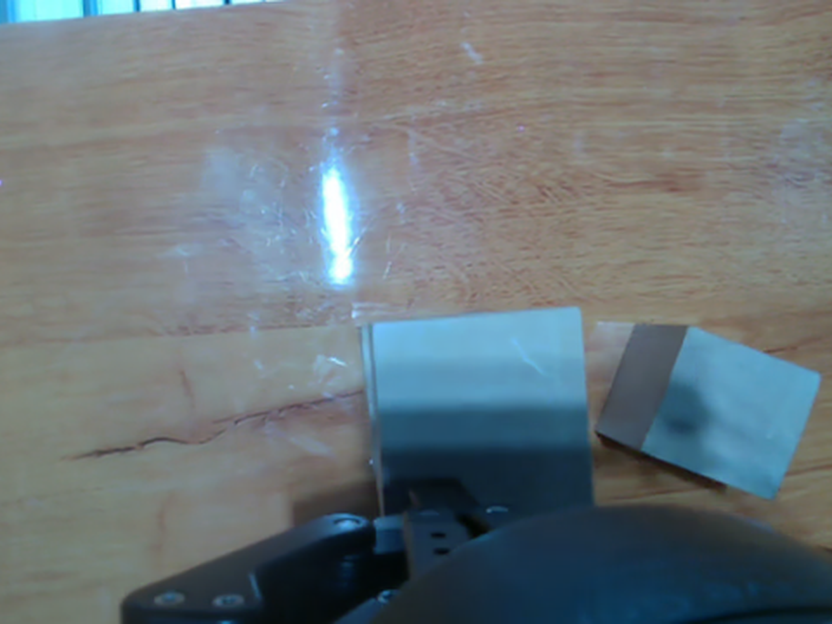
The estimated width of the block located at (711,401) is six centimetres.
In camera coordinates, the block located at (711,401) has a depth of thirty-three centimetres.
